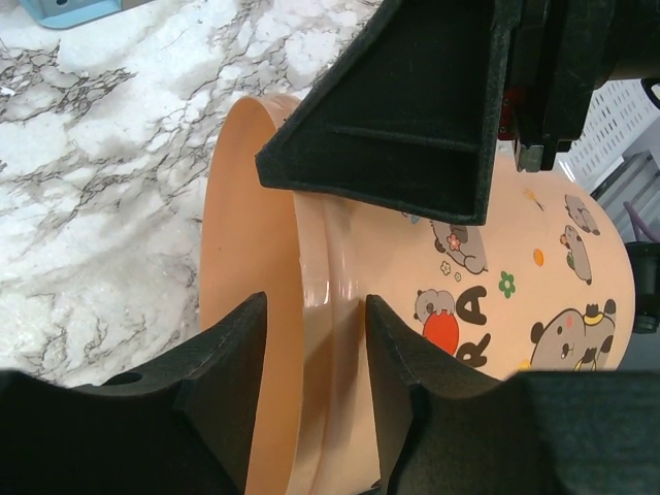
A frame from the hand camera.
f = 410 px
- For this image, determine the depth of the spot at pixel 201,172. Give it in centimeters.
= 35.7
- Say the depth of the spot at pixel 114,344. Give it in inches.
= 12.5
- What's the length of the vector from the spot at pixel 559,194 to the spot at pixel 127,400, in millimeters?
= 262
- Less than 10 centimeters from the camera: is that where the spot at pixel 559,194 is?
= no
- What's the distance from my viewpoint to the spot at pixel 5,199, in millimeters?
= 298
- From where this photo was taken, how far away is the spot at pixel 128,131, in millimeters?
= 337
